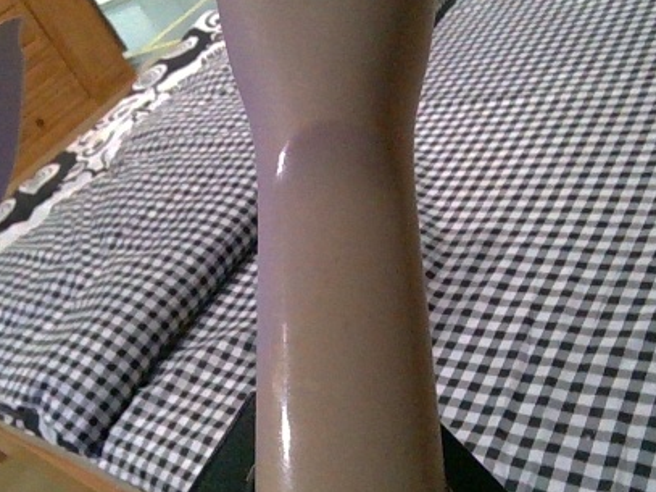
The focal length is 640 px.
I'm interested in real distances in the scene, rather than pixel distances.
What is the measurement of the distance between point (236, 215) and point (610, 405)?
555 millimetres

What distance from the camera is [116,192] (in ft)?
3.585

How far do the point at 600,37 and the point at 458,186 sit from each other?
341 millimetres

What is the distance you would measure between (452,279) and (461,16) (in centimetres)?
66.9

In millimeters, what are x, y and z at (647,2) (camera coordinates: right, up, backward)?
(465, 355, -987)

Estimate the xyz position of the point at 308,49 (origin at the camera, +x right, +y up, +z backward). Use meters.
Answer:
(-0.003, 0.030, -0.098)

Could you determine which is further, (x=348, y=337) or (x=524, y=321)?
(x=524, y=321)

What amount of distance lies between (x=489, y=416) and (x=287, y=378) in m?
0.526

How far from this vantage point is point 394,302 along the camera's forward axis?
8.2cm

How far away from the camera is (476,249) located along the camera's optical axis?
741mm

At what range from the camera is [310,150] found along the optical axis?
0.092m

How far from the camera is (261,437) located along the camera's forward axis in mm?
77

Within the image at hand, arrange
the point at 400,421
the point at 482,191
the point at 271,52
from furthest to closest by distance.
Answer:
1. the point at 482,191
2. the point at 271,52
3. the point at 400,421

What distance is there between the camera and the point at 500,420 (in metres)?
0.557

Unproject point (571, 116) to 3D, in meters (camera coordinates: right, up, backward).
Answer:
(0.311, 0.165, -0.858)

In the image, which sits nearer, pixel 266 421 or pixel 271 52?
pixel 266 421

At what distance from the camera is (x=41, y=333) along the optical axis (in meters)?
0.893

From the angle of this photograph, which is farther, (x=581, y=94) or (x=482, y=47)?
(x=482, y=47)

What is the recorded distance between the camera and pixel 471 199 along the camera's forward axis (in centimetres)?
81.1

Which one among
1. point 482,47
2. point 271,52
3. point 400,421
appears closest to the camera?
point 400,421

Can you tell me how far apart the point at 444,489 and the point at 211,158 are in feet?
3.348

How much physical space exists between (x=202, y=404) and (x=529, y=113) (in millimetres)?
579

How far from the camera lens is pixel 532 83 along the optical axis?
3.114ft
